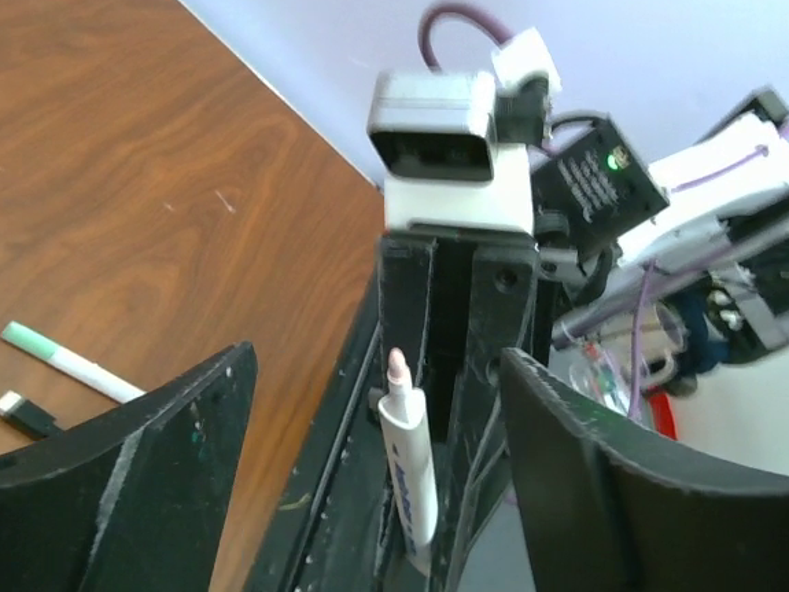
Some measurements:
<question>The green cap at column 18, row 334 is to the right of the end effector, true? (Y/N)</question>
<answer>N</answer>
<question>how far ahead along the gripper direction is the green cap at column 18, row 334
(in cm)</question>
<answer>10.7 cm</answer>
